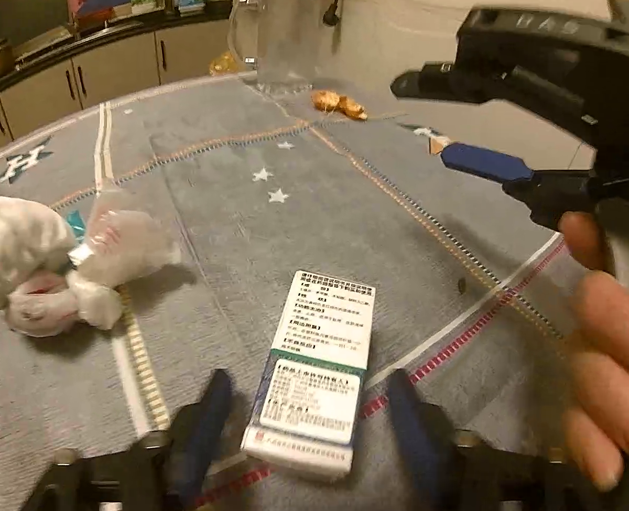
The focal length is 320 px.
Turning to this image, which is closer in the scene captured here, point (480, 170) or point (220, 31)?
point (480, 170)

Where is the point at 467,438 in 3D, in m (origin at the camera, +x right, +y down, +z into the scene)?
(0.043, 0.049, 0.071)

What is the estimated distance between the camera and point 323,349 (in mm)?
109

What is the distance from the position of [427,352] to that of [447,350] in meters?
0.012

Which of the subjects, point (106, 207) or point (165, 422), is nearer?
point (165, 422)

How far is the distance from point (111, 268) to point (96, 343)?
0.042 metres

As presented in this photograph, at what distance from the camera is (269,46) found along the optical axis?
364mm

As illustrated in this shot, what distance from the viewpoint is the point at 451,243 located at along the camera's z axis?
21.1 centimetres

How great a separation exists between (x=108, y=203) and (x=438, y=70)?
0.580 ft

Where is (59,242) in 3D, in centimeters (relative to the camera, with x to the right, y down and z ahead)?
(-12.6, -1.0, 12.3)

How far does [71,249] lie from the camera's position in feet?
0.427

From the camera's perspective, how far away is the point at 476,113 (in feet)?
1.385

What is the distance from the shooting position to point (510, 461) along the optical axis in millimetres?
60

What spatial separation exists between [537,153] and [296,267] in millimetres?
393

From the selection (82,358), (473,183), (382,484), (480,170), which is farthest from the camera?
(473,183)

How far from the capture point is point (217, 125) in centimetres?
30.9

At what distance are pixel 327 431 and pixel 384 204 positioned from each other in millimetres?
177

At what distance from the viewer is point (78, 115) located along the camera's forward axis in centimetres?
35.6

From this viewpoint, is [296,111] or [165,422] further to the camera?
[296,111]

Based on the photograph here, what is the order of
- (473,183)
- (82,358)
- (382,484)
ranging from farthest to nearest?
1. (473,183)
2. (82,358)
3. (382,484)

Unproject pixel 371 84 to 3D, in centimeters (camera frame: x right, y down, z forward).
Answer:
(12.0, -36.3, 60.5)

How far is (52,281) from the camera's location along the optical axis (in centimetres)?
11.9

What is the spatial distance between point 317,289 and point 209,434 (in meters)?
0.068
